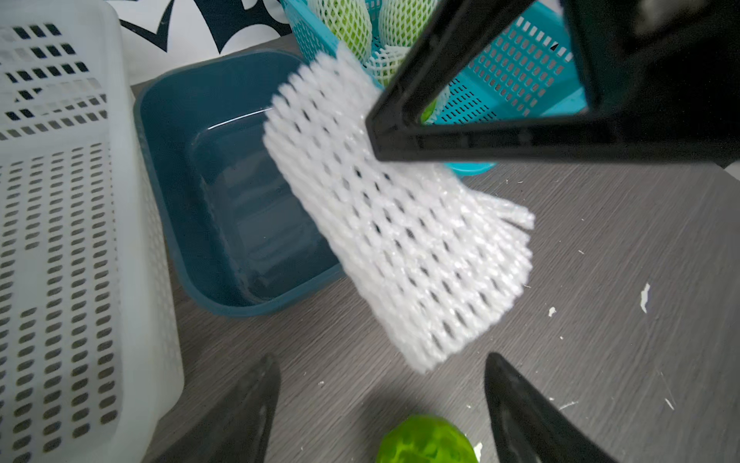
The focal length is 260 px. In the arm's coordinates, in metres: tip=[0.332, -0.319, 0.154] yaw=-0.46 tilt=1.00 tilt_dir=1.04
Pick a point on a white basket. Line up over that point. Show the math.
White basket: pixel (91, 364)
Where the gripper would land: (359, 376)
Gap right in the image ≈ -0.200 m
Gap up in the image ≈ 0.009 m
Image right, in the arm's axes = (cos(yaw), sin(yaw)) = (cos(-0.46), sin(-0.46)) = (0.896, -0.444)
Image up, in the arm's axes = (-sin(yaw), cos(yaw)) = (0.444, 0.896)
Move = gap right × image right + gap up × image up = -0.200 × (0.896, -0.444) + 0.009 × (0.444, 0.896) = (-0.175, 0.097) m
New position = tip + move = (0.332, -0.319) + (-0.175, 0.097) = (0.157, -0.222) m
Distance to move = √((-0.175)² + 0.097²) = 0.200 m
Lined up already (within 0.02 m)? 0.200 ≥ 0.02, so no
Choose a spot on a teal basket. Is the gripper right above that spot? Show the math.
Teal basket: pixel (520, 81)
Where the gripper would land: (359, 376)
Gap right in the image ≈ 0.201 m
Gap up in the image ≈ 0.317 m
Image right, in the arm's axes = (cos(yaw), sin(yaw)) = (cos(-0.46), sin(-0.46)) = (0.896, -0.444)
Image up, in the arm's axes = (-sin(yaw), cos(yaw)) = (0.444, 0.896)
Move = gap right × image right + gap up × image up = 0.201 × (0.896, -0.444) + 0.317 × (0.444, 0.896) = (0.321, 0.195) m
New position = tip + move = (0.332, -0.319) + (0.321, 0.195) = (0.653, -0.124) m
Distance to move = √(0.321² + 0.195²) = 0.376 m
Lined up (within 0.02 m)? 0.376 ≥ 0.02, so no
